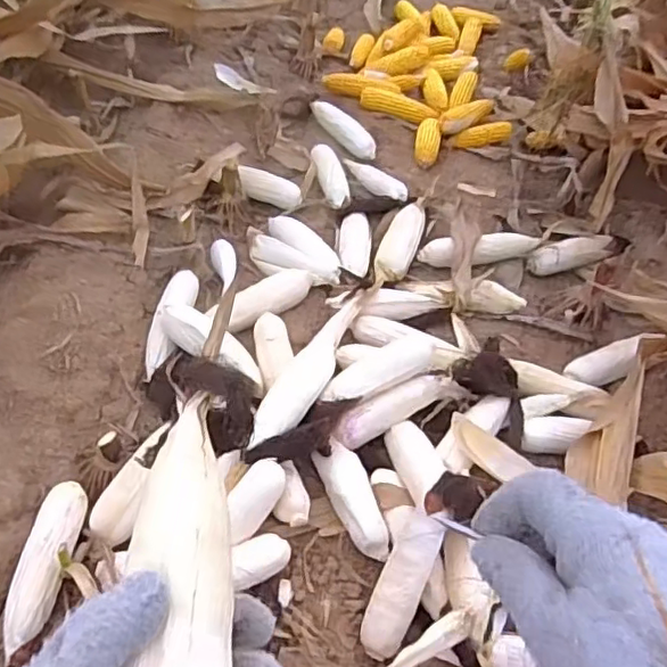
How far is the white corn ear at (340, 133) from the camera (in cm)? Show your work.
Opposite edges: (314, 101), (375, 158)
Real size ≈ 18.4 cm
Apparent size = √((375 − 314)² + (158 − 101)²) = 83 px
Focal length ≈ 670 px
Distance = focal length × real size ÷ apparent size = 670 × 18.4 ÷ 83 = 148.5 cm
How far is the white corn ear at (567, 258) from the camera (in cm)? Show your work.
Opposite edges: (526, 264), (620, 241)
Real size ≈ 18.3 cm
Apparent size = √((620 − 526)² + (264 − 241)²) = 97 px
Distance = focal length × real size ÷ apparent size = 670 × 18.3 ÷ 97 = 126.4 cm
